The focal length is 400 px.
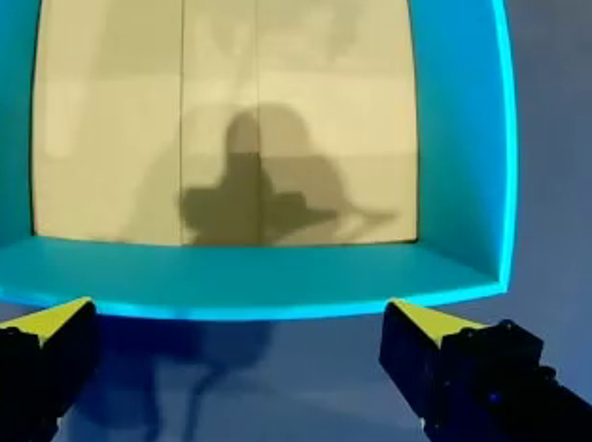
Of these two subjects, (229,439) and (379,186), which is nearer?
(379,186)

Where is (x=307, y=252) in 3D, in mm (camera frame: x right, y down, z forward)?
(10, 26, 334)

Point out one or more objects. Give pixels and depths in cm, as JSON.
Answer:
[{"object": "cardboard floor", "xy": [226, 89], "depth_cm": 32.0}]

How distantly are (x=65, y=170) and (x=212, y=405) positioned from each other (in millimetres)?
269

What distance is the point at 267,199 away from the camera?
0.340 metres

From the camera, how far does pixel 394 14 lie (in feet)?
1.076

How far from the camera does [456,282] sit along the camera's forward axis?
246mm

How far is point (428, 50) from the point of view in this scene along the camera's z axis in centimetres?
30.8

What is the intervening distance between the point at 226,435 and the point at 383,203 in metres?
0.287

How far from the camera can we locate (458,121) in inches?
10.95

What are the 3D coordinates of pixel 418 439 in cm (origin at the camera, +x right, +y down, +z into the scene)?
(15.4, 26.7, 41.7)

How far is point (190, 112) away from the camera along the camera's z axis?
319 millimetres

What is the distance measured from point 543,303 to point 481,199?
26.3cm

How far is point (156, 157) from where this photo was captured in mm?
321

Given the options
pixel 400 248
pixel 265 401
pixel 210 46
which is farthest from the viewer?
pixel 265 401

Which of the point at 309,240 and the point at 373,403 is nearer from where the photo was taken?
the point at 309,240

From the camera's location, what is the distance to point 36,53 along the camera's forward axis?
0.288 m

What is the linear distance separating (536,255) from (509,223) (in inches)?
8.79
